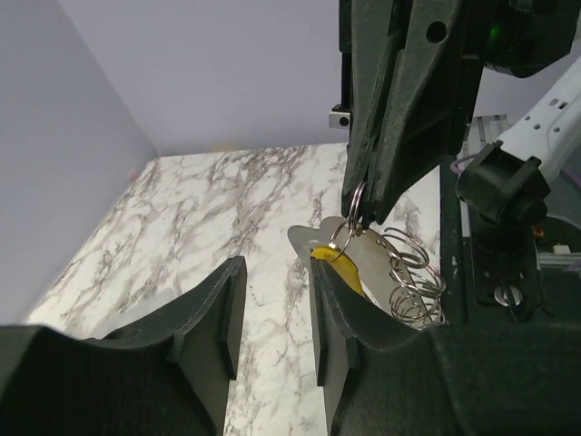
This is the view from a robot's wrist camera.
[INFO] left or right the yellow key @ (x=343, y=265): Right.
